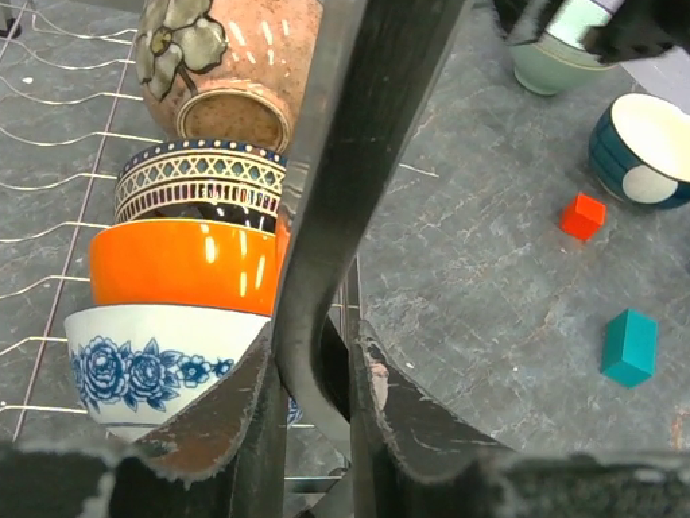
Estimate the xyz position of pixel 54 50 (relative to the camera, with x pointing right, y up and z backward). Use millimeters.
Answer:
(-242, 173, -475)

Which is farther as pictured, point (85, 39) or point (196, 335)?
point (85, 39)

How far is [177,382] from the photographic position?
220 millimetres

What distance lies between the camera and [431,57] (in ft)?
0.22

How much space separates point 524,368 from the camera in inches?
16.35

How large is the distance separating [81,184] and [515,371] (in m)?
0.33

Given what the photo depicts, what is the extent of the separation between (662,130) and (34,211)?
1.756 ft

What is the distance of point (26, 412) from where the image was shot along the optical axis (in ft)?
1.02

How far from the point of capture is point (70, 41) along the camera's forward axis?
0.49m

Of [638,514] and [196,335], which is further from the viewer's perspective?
[196,335]

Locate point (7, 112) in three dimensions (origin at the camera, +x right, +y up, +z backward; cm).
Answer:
(-25.3, 10.9, -42.5)

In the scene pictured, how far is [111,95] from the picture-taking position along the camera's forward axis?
461 mm

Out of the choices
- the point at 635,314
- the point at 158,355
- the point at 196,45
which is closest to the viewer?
the point at 158,355

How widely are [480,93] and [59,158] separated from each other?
400mm

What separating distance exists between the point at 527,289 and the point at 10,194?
383mm

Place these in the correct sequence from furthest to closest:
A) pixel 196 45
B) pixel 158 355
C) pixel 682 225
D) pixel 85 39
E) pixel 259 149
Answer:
pixel 682 225, pixel 85 39, pixel 196 45, pixel 259 149, pixel 158 355

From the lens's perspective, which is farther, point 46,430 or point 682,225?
point 682,225

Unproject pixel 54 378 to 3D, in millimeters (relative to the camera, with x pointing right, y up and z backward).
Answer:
(-167, -69, -327)

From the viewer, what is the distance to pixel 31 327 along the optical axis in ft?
1.11

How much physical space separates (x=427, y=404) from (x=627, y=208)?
52.5 cm

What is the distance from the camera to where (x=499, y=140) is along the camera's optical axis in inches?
22.03

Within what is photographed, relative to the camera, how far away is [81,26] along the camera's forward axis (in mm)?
501

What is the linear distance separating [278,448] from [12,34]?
0.50 meters
